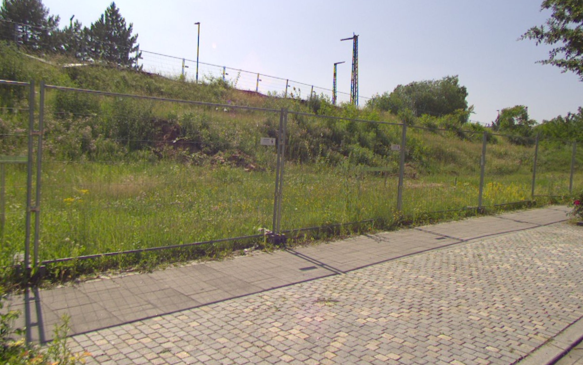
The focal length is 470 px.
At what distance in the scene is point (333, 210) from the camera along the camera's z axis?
899 cm

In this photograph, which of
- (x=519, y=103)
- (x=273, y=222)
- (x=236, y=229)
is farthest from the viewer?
(x=519, y=103)

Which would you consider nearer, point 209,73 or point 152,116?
point 152,116

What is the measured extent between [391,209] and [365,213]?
3.19ft

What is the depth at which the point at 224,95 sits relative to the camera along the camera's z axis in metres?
30.5

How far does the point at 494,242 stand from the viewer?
323 inches

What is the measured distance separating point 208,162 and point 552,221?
33.5 feet

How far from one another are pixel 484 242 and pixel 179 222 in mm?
4976

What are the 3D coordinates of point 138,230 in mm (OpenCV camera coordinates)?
(-2074, 630, 6244)

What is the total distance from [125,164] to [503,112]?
79526mm

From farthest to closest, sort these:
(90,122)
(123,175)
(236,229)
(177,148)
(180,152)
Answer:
(177,148) → (180,152) → (90,122) → (123,175) → (236,229)

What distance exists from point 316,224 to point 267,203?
1617mm

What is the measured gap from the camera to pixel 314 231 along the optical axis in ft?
25.6

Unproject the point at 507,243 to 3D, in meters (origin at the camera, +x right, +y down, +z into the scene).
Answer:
(3.52, 0.96, 8.24)

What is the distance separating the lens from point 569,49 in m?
11.6

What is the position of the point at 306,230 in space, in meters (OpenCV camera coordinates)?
(0.22, 0.75, 7.83)

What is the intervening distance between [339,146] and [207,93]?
30.8 feet

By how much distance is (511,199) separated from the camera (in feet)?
44.7

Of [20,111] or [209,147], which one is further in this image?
[209,147]

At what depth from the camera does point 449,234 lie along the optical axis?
8792 millimetres

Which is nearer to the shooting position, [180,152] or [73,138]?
[73,138]

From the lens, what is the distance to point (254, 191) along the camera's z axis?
11.7 m

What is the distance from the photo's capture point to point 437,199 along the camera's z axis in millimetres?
11666
